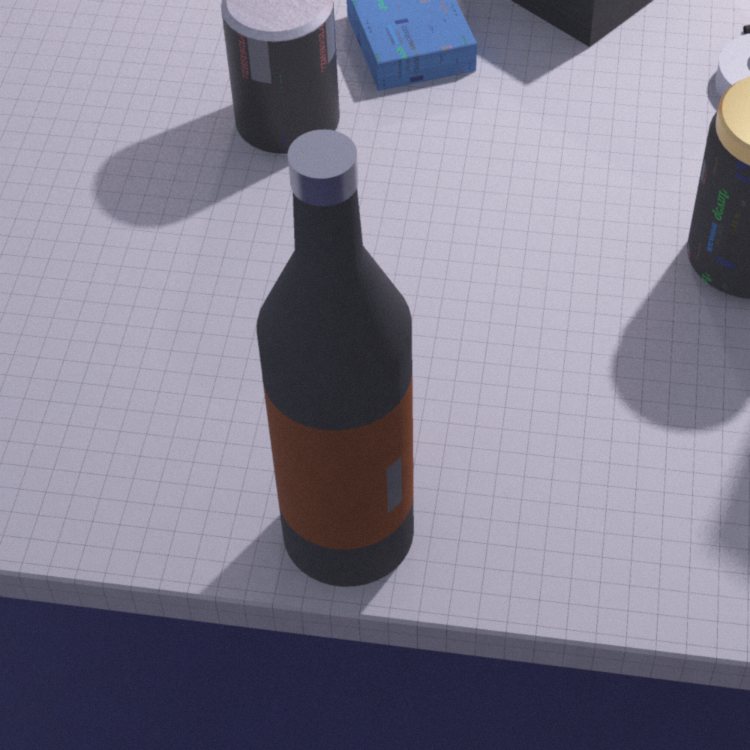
Operator: Tell me how far into the scene the can @ x=281, y=69 sits, measured from the camera.
Robot: Roughly 105.7 centimeters.
Operator: Report the depth value at the bottle @ x=337, y=381.
Robot: Roughly 76.2 centimeters.
Operator: distance from pixel x=466, y=47 to the bottle @ x=337, y=381?
Robot: Roughly 46.4 centimeters.
Operator: Not the pixel distance, the real one: how far is pixel x=737, y=103 from the can @ x=281, y=69?
Robot: Roughly 29.6 centimeters.
Operator: Is pixel x=11, y=678 more than 100 centimeters from where the picture was taken? Write 1 for yes and 0 for no.
Robot: 1
Operator: What's the camera depth reading for pixel x=466, y=47?
Robot: Roughly 115.2 centimeters.
Operator: Along the viewing direction, how far away is pixel x=737, y=103?
Robot: Roughly 95.9 centimeters.
